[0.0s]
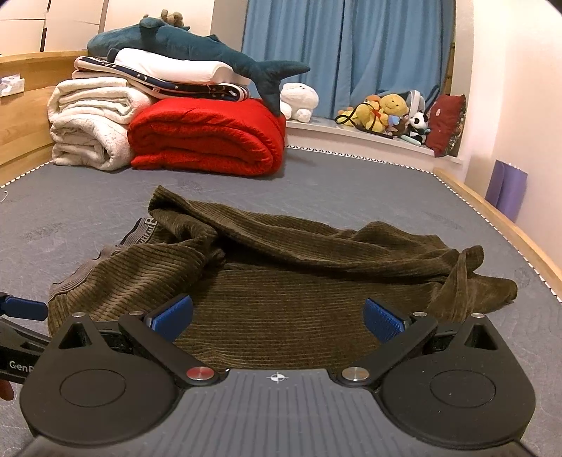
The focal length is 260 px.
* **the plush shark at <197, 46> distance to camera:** 909mm
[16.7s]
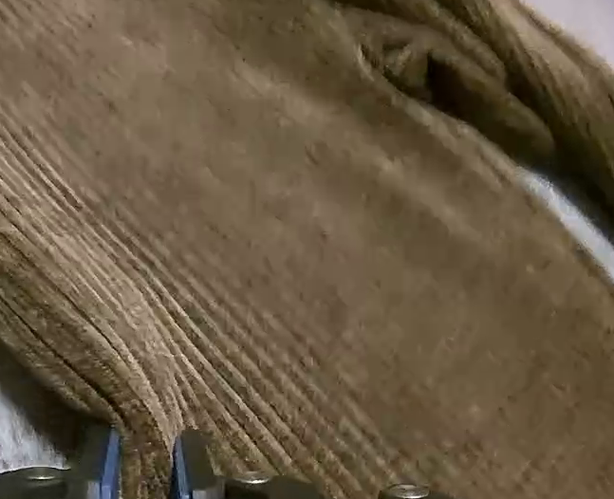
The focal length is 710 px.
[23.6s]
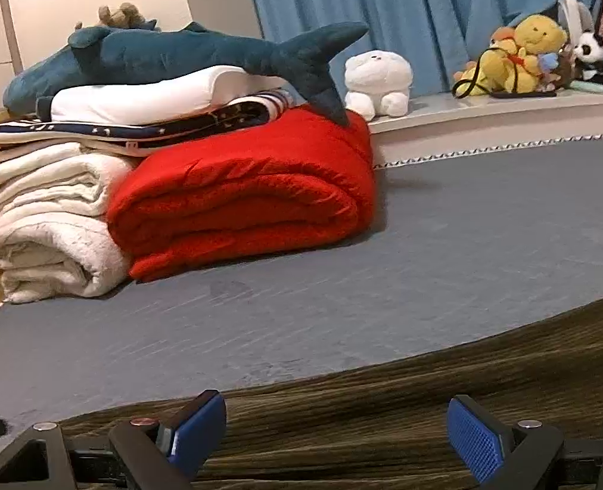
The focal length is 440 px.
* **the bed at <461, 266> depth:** 688mm
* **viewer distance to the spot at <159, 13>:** 1390mm
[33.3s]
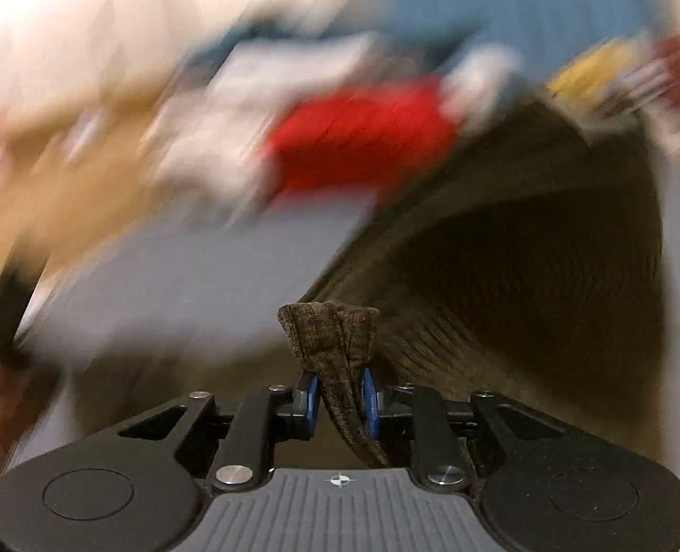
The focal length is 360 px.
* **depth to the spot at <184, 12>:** 1435mm
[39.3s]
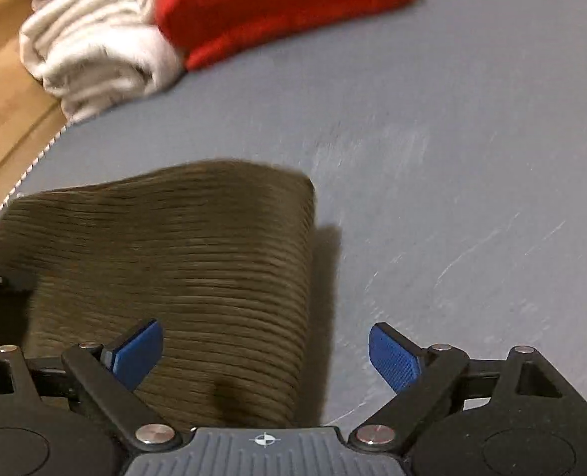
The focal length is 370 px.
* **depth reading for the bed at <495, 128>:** 354mm
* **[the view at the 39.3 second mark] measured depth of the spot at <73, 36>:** 877mm
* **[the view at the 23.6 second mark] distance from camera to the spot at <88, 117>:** 1085mm
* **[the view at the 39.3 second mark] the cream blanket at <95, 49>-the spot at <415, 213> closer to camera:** the spot at <415, 213>
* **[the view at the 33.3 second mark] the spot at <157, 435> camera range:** 73mm
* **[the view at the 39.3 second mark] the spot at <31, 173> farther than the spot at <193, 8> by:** 310mm
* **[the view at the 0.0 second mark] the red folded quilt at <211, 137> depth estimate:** 855mm
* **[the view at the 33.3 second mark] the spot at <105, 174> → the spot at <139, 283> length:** 695mm
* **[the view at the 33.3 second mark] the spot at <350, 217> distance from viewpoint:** 840mm
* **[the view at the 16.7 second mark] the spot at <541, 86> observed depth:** 398mm
